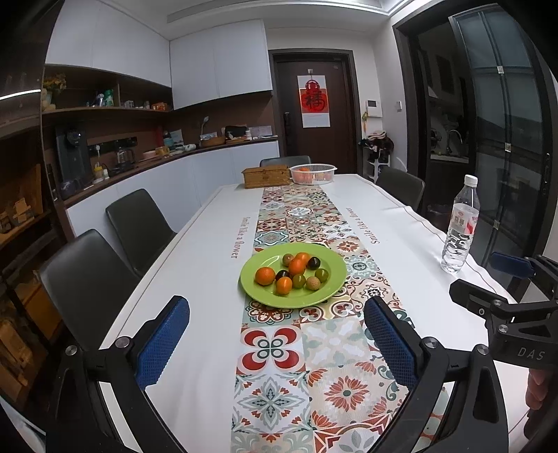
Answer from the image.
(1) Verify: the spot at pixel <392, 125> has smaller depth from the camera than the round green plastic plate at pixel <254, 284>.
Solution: No.
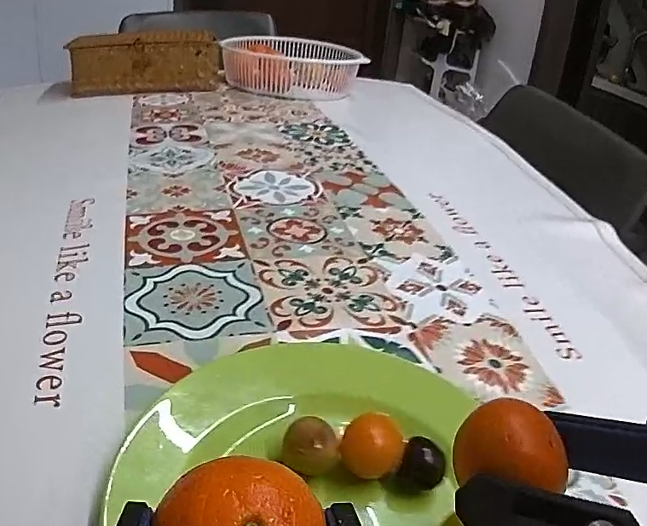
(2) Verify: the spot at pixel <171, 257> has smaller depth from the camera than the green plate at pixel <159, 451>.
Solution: No.
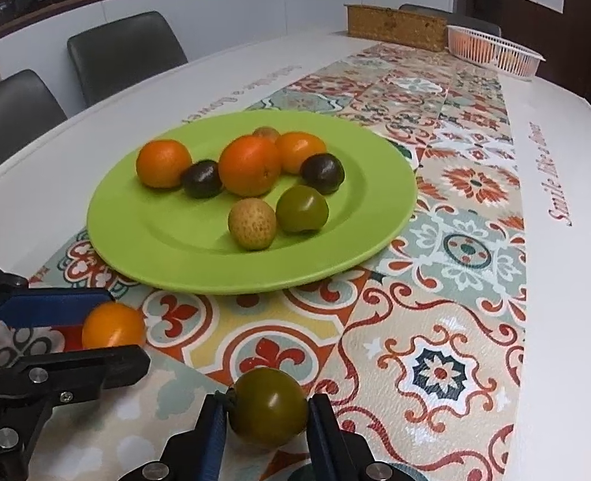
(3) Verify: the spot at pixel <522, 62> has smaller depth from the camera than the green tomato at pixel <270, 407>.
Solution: No.
